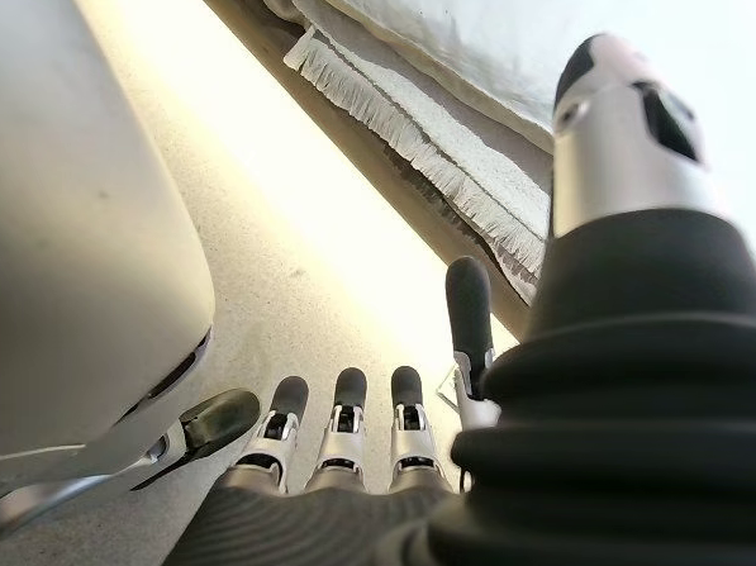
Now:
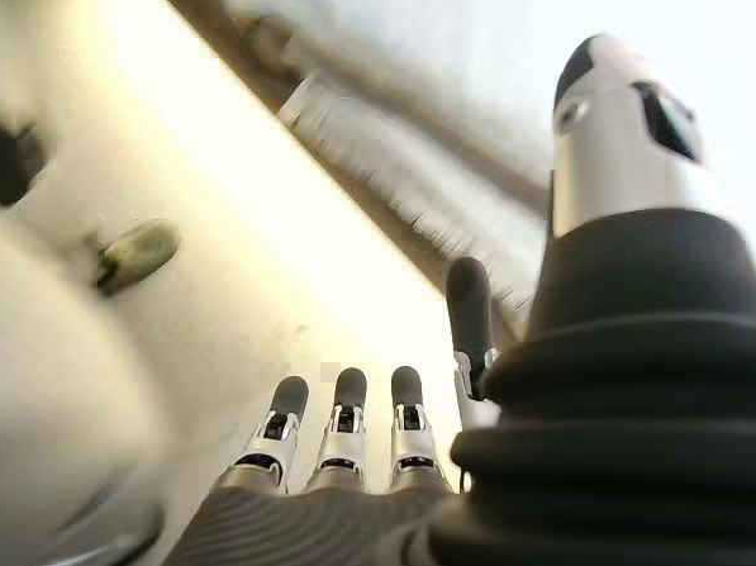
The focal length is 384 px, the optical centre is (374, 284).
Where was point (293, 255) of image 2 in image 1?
[289, 202]
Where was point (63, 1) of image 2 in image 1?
out of view
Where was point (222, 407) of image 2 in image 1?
[219, 339]
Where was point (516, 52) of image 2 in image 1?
[505, 4]
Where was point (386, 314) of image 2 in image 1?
[376, 263]
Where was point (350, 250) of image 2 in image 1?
[343, 201]
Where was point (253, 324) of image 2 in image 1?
[251, 265]
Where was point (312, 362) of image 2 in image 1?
[305, 303]
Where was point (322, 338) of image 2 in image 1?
[315, 282]
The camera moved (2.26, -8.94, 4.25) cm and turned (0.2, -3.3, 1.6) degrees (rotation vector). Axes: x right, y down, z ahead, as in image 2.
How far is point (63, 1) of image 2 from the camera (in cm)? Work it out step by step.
In image 1: out of view, so can't triangulate
Estimated depth ≈ 64.0 cm
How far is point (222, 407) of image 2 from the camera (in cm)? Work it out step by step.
In image 1: (219, 339)
Lens distortion: small
Corrected for the turn = (219, 339) rotated by (-0.2, 3.3, -1.6) degrees = (246, 343)
Disparity in y = 343 - 407 = -64 px
Pixels from centre = 343 - 284 = 59 px
Depth = (focal length · move down - pixels from centre · move ahead) / disparity = (384 · (-8.94) - 59 · 4.25) / (-64) = (-3432.96 - 250.75) / (-64) = -3683.71 / (-64) = 57.6 cm
